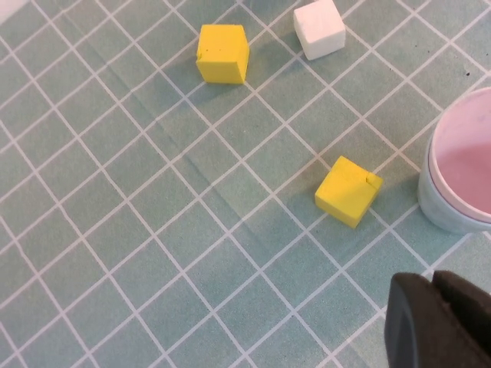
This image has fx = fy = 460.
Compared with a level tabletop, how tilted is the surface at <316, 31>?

approximately 2 degrees

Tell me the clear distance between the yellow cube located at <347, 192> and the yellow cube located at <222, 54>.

approximately 11.4 cm

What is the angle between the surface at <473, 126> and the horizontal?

approximately 86 degrees

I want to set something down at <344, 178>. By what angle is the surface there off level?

approximately 1 degree

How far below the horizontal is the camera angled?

approximately 71 degrees

